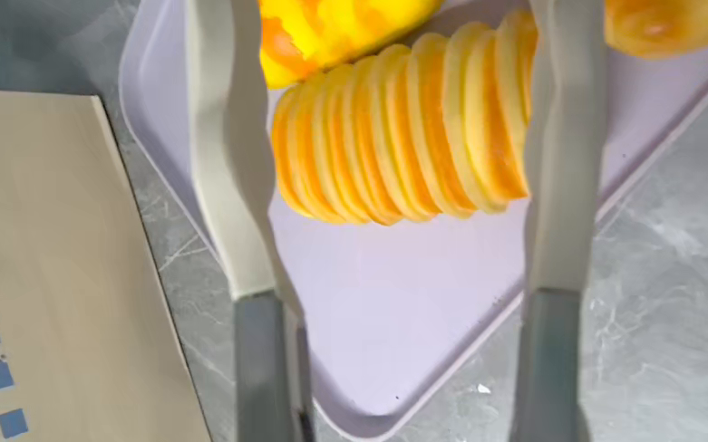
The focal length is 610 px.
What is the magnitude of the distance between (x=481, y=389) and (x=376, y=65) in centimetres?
13.8

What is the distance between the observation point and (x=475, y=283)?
264 mm

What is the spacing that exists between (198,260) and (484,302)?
0.198m

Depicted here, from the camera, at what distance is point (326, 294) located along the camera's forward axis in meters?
0.318

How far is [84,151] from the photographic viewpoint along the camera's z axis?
1.350 ft

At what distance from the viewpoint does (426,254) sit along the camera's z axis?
27.9 centimetres

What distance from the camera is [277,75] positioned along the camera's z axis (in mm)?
291

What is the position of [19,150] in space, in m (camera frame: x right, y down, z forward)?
(-0.193, -0.036, 0.380)

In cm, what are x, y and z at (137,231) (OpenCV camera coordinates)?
(-14.0, 0.8, 41.5)

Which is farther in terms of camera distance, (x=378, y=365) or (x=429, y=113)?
(x=378, y=365)

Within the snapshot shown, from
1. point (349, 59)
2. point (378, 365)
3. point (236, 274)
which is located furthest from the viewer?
point (378, 365)

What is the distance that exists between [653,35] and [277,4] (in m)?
0.151

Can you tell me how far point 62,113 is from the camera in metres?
0.412

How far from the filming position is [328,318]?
318 mm

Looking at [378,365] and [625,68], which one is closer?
[625,68]

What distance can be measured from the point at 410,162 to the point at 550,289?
16.3 centimetres

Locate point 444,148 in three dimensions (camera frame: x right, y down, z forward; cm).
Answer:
(3.5, -2.4, 22.5)

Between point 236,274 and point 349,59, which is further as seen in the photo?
point 349,59

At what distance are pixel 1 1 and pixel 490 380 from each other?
0.469 metres

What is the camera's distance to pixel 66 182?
39.2 cm

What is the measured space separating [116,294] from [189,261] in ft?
0.154

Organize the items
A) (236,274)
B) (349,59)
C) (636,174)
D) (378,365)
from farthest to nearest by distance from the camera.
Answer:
(378,365) > (349,59) > (636,174) > (236,274)

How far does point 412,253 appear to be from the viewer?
28.4 centimetres
